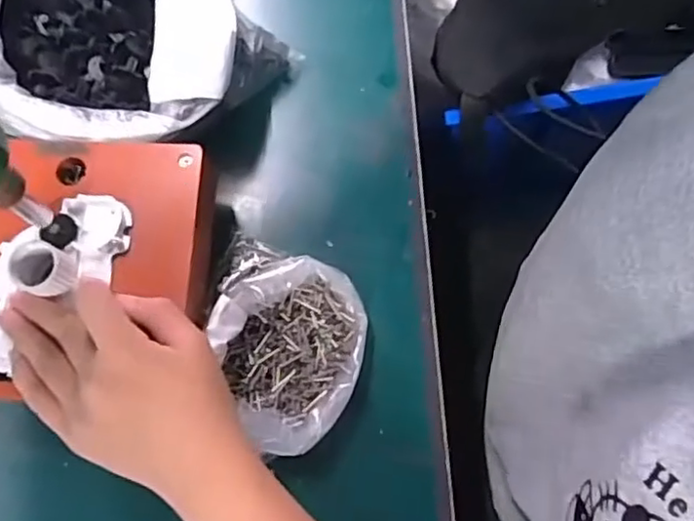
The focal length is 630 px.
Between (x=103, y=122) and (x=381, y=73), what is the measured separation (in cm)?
19.9

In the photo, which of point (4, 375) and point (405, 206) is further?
point (405, 206)

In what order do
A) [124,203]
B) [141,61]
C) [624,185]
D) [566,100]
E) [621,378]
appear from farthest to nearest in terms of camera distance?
[566,100] → [141,61] → [124,203] → [621,378] → [624,185]

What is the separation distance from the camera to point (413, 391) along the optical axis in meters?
0.413

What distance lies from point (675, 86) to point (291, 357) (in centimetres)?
25.5

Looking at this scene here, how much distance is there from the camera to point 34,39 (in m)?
0.422

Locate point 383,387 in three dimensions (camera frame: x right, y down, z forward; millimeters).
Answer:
(24, 83, 413)

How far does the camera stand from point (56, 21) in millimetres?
438

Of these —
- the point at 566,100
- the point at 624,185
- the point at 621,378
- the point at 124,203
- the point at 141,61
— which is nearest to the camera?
the point at 624,185

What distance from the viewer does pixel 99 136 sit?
1.248 ft

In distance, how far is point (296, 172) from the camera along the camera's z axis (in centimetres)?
46.0

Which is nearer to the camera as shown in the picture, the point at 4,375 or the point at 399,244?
the point at 4,375

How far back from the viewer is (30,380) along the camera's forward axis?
12.91 inches

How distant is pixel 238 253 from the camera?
1.360 ft

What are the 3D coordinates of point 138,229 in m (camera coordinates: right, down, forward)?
(-0.120, -0.018, 0.365)

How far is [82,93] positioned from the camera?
0.402 m

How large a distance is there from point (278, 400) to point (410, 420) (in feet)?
0.284

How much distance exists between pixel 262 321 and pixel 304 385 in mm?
48

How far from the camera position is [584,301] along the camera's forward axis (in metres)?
0.328

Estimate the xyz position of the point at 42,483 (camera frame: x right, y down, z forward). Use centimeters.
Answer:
(-18.7, 13.6, 38.8)

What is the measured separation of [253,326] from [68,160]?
149 millimetres

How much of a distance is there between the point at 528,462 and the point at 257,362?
0.181 meters
